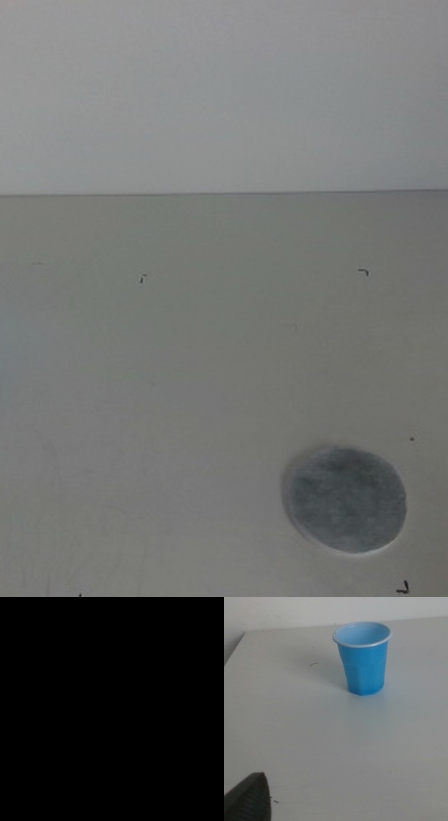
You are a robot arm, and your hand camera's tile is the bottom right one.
Operator: What depth would a depth sensor at the camera report for the cup at 363,658? Tell me briefly.
Robot: The depth is 36.3 cm.
Operator: What's the camera's distance to point 408,813? Tell me briefly.
Robot: Its depth is about 25.4 cm.
Operator: How far off is point 365,755 from the cup at 363,658? Tell me briefly.
Robot: About 11.7 cm apart.
Operator: Between point 397,601 and point 319,715, how far is it? Tell me briefly.
Robot: Close to 32.9 cm.
Operator: What distance separates point 273,667 from the camera? Tell me briefly.
Robot: 50.7 cm, roughly.
Operator: Which of point 365,755 and point 336,668 is at the front, depth-wise? Tell me briefly.
Robot: Point 365,755, I think.
